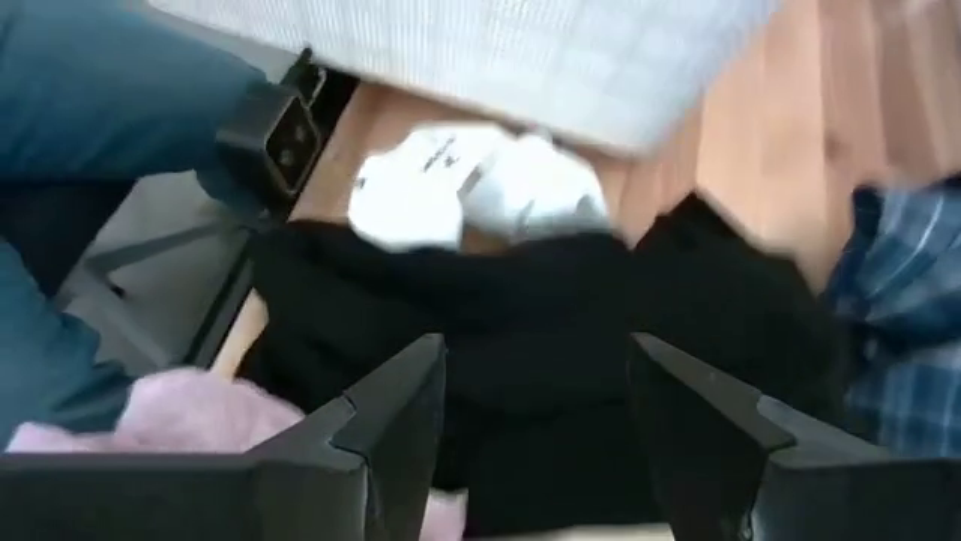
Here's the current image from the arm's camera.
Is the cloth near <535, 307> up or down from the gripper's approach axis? Down.
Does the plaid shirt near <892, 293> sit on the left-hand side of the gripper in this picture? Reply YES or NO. NO.
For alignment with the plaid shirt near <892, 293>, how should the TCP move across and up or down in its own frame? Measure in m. 0.193 metres to the right, 0.039 metres down.
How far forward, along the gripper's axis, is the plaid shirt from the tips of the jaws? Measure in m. About 0.126 metres.
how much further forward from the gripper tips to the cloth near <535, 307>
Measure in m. About 0.088 metres.
